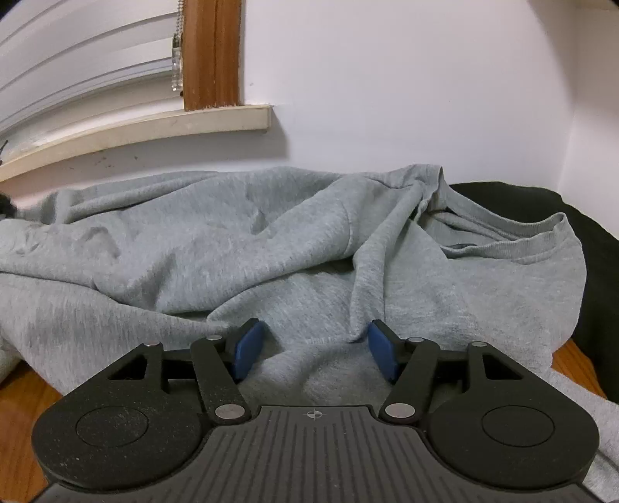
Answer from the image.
From the look of it, the surface at <144, 442> is 4.1 cm from the camera.
In the real scene, the surface at <110, 378> and the surface at <299, 108> are separated by 33.4 cm, point to point.
As the crow flies, the surface at <346, 141> to the surface at <144, 442> is 36.5 cm.
Depth comparison of the surface at <208, 126> and the surface at <346, 141>: the farther is the surface at <346, 141>.
Taking the surface at <110, 378> as the reference, the surface at <299, 108> is farther away by 24.9 cm.
